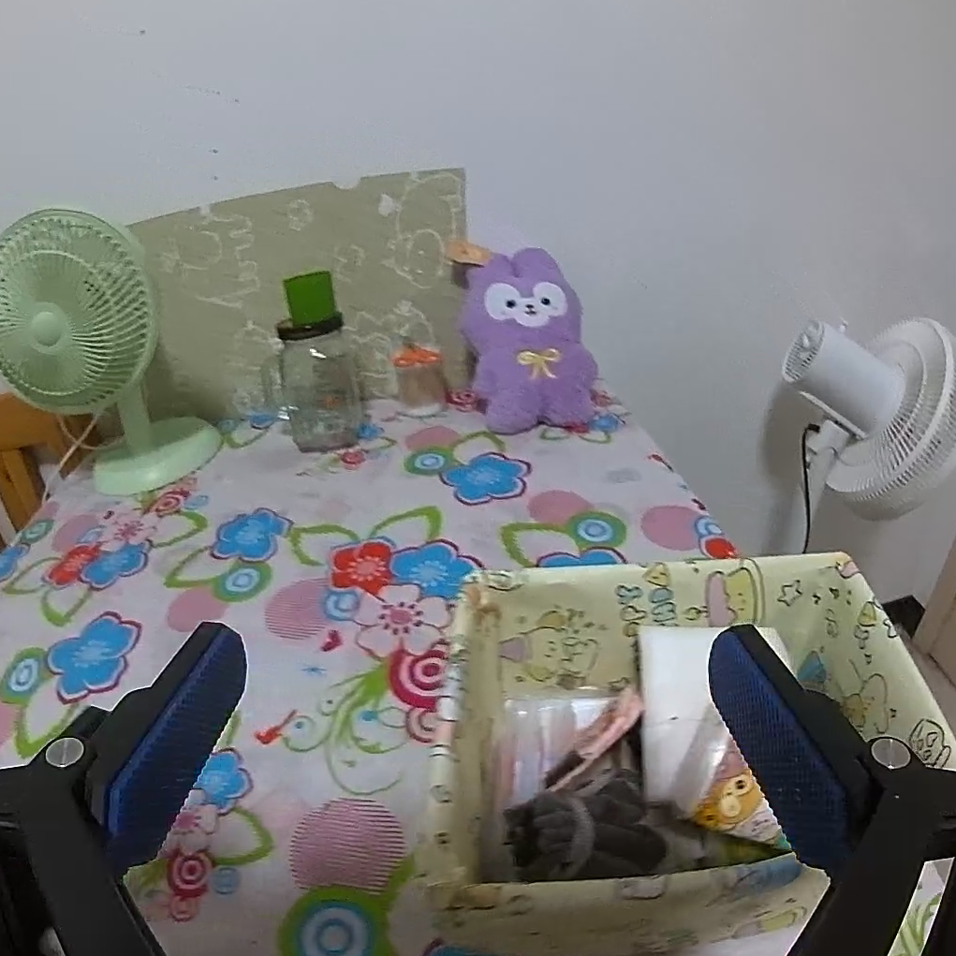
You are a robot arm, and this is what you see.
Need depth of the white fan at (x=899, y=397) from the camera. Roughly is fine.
I'd say 59 centimeters.
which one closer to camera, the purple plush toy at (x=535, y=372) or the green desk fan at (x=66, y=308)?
Going with the green desk fan.
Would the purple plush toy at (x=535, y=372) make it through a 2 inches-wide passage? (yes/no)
no
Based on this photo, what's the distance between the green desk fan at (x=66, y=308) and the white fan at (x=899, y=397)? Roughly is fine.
They're about 94 centimeters apart.
